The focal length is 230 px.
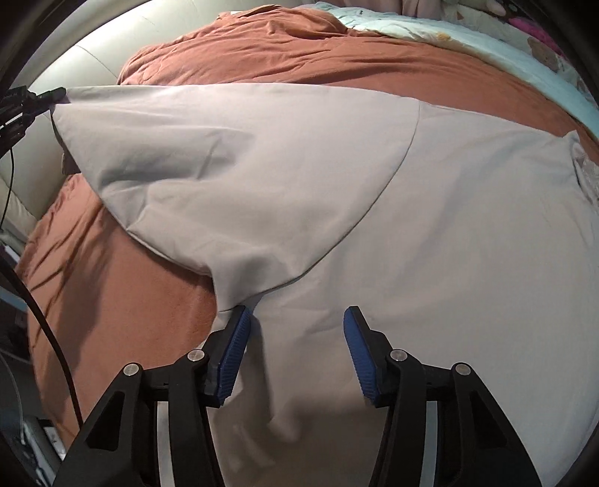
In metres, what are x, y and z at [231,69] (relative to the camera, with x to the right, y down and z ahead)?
(-0.142, -0.407, 0.376)

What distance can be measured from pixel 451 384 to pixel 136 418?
0.333 feet

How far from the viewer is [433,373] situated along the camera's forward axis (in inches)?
2.45

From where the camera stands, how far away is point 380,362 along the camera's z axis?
0.236 feet

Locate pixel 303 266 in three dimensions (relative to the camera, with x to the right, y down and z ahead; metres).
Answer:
(0.005, 0.008, 0.133)

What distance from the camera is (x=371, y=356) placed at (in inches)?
2.99

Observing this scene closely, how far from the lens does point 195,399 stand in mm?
54

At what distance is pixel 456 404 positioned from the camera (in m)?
0.05

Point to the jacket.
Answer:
(449, 232)

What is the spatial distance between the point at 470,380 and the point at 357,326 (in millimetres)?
56

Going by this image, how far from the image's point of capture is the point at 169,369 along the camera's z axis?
0.06 meters

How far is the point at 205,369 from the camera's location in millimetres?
69

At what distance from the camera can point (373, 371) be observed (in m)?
0.07
